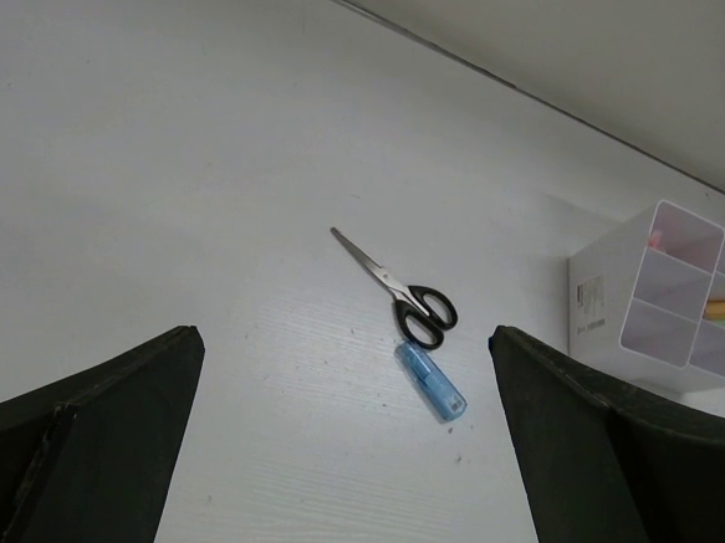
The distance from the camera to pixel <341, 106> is 55cm.
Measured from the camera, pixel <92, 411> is 9cm away.
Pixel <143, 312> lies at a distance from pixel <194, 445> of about 11cm.
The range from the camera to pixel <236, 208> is 45cm.
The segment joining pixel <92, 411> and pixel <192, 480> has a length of 30cm.
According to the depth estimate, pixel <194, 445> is 36cm from the camera.
